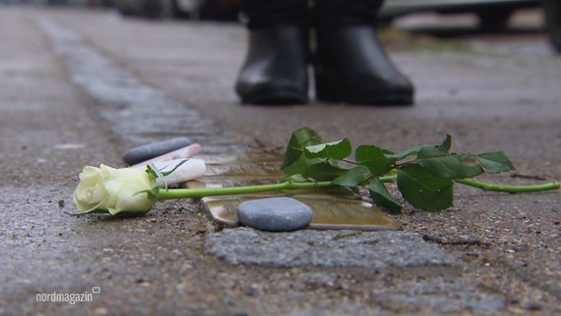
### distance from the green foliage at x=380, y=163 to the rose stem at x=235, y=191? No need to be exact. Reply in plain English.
The vector from the green foliage at x=380, y=163 to the rose stem at x=235, y=191 has a length of 0.08 metres.

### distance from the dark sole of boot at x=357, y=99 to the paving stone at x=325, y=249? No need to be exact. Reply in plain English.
The vector from the dark sole of boot at x=357, y=99 to the paving stone at x=325, y=249 has a length of 0.61 metres.

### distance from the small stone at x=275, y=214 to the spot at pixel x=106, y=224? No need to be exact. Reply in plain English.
The vector from the small stone at x=275, y=214 to the spot at pixel x=106, y=224 has a length of 0.09 metres.

